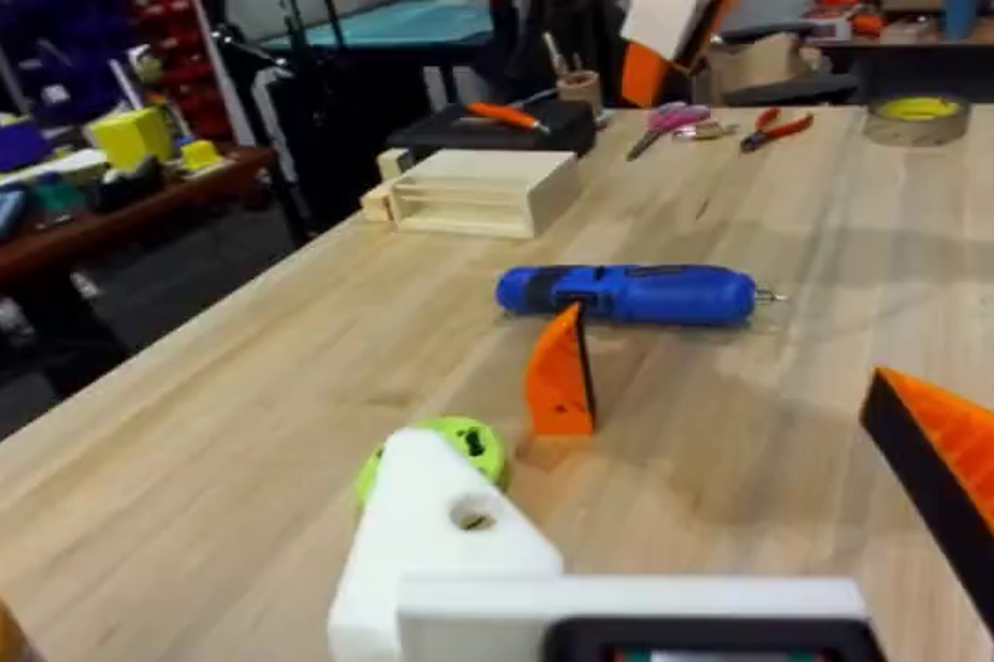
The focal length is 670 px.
Q1. Okay, and how long is the blue pen-shaped electric screwdriver at 700,295? Reply in plain English.
A1. Looks like 22.3 centimetres.

Q2. Looking at the blue pen-shaped electric screwdriver at 700,295, how wide is it? Reply in plain English.
A2. 4.1 centimetres or so.

